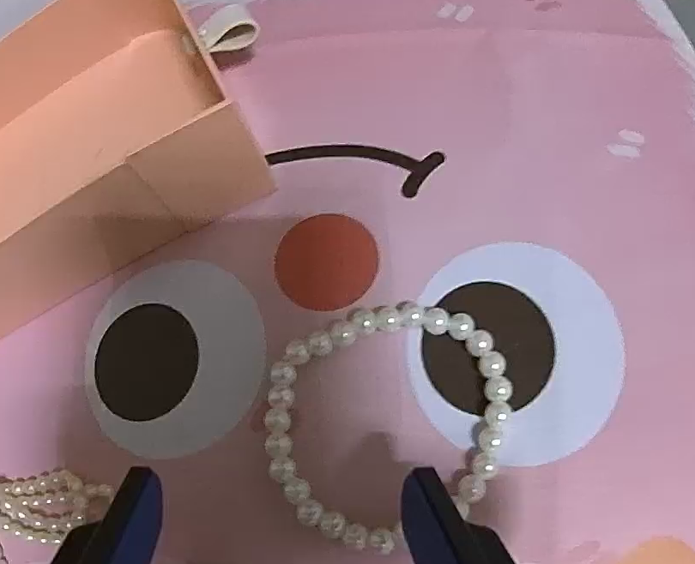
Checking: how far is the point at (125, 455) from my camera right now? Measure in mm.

155 mm

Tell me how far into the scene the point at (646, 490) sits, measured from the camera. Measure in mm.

128 mm

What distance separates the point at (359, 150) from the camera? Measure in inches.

7.2 in

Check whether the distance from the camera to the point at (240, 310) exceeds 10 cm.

yes

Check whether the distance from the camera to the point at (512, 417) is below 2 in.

no

